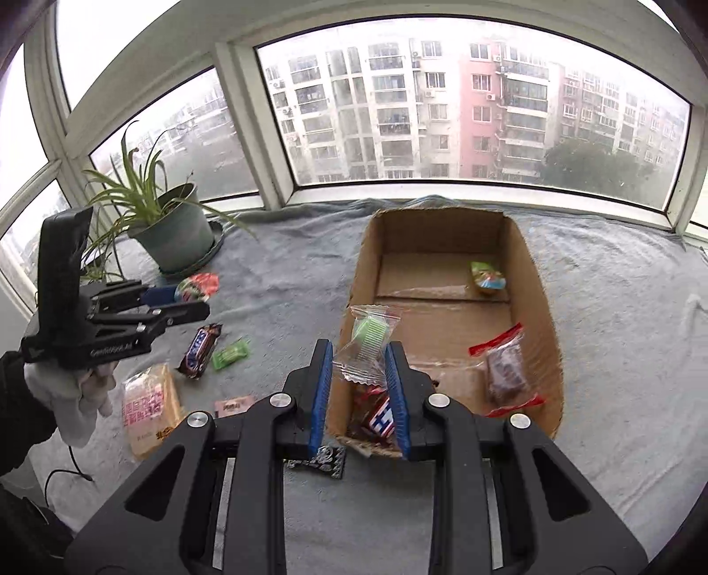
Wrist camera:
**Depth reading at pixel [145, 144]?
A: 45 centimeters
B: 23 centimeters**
A

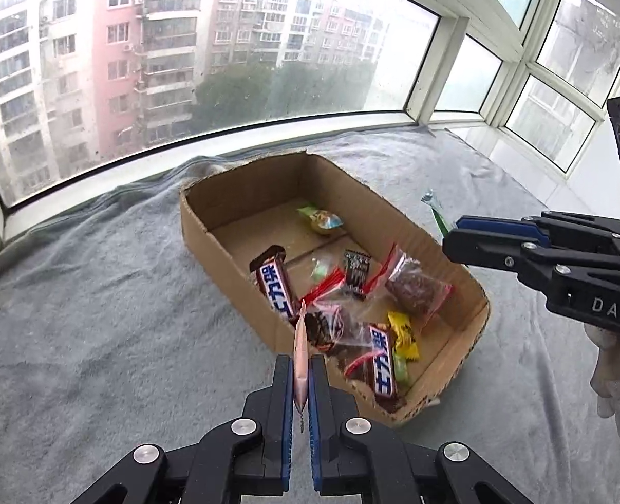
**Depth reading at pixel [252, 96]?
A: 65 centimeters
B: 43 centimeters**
B

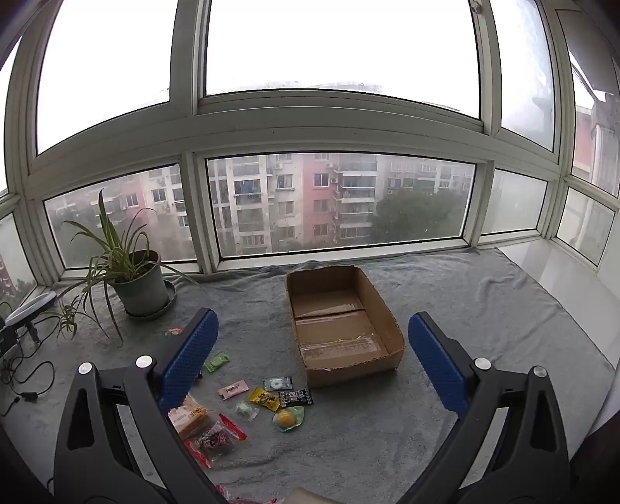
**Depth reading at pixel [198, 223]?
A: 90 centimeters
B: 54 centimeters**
B

